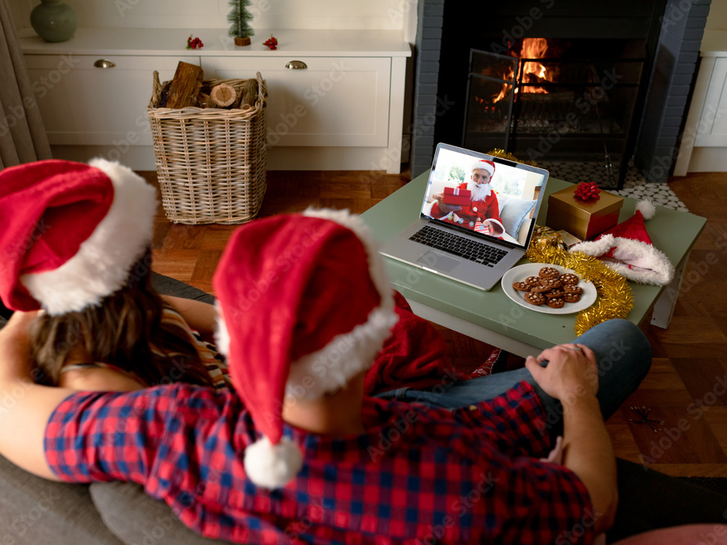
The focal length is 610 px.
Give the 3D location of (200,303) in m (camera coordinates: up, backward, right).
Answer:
(-0.06, -1.25, -0.33)

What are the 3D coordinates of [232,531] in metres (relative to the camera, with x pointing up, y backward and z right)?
(-0.30, -0.70, -0.15)

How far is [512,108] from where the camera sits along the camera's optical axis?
109 inches

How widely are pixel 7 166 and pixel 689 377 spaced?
2.74m

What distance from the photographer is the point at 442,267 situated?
1.63 m

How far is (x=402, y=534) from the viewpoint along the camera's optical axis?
0.70 metres

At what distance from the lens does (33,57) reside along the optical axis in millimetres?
2762

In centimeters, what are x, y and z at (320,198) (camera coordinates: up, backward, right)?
(35, -294, -20)

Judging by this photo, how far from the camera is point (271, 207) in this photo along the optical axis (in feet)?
9.34

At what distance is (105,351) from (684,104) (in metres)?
2.88

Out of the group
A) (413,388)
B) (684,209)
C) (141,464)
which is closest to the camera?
(141,464)

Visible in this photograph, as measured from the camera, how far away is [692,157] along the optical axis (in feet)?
10.3

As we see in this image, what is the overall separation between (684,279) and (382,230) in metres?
1.32

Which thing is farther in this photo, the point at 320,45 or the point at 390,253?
the point at 320,45

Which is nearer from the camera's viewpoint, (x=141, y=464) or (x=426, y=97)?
(x=141, y=464)

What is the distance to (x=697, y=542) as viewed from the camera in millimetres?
924

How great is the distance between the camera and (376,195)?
2.97 meters

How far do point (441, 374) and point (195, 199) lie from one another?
166cm

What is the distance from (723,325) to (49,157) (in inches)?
115

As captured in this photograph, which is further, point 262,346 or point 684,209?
point 684,209

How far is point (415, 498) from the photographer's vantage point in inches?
27.7

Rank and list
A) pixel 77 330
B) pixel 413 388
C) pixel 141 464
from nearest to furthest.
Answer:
pixel 141 464 → pixel 77 330 → pixel 413 388

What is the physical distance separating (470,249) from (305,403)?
1098 mm
